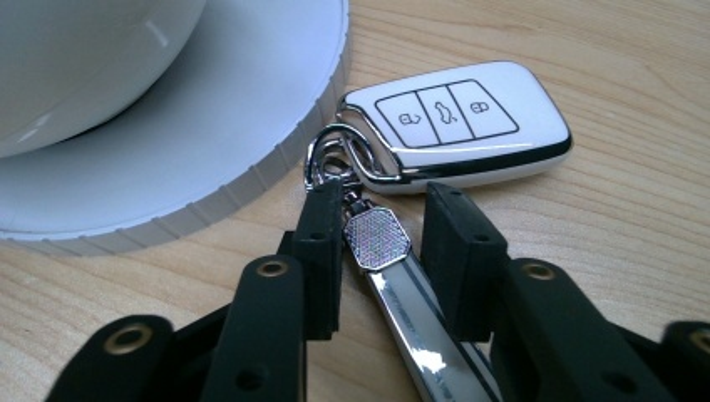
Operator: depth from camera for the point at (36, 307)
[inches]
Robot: I'd say 4.2 inches.
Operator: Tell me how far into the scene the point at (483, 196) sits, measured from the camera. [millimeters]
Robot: It's 117 millimeters away.
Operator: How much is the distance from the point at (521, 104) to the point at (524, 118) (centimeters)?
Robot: Roughly 0.5 centimeters in a straight line.
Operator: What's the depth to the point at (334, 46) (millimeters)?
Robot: I'd estimate 126 millimeters.
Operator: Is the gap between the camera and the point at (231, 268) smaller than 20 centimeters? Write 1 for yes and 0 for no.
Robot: 1
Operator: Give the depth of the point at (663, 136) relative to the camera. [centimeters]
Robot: That's 12.5 centimeters.
